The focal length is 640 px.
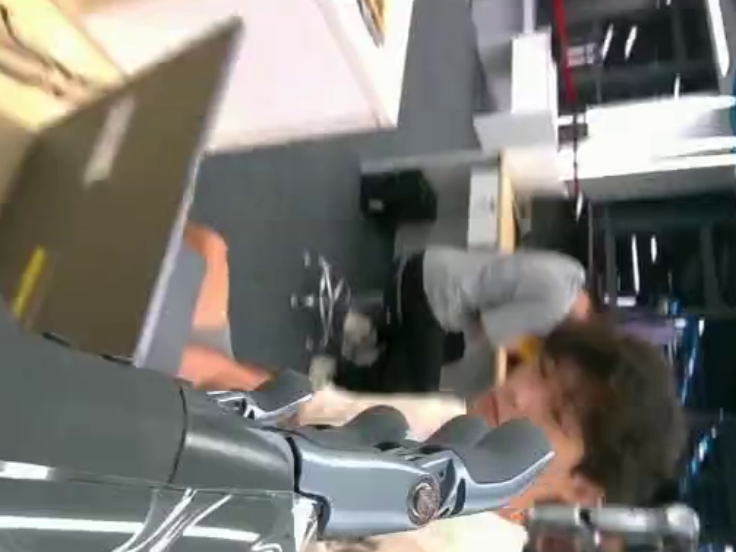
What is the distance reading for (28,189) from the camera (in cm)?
50.0

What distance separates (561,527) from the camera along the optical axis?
1.937 m

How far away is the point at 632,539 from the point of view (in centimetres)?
185.9

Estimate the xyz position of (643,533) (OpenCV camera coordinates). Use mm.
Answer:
(807, 754, 1850)

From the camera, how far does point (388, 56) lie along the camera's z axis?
0.648 metres

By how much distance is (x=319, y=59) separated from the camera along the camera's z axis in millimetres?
601

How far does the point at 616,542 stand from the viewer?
1871mm

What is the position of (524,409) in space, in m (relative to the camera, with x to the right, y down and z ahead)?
(0.187, 0.158, 0.754)

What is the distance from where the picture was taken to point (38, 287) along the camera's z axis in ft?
1.313

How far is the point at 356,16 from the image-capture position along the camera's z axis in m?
0.587

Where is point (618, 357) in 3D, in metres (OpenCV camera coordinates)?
(0.285, 0.093, 0.717)

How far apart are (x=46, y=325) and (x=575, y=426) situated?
1.882ft

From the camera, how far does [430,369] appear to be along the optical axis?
2.324 m
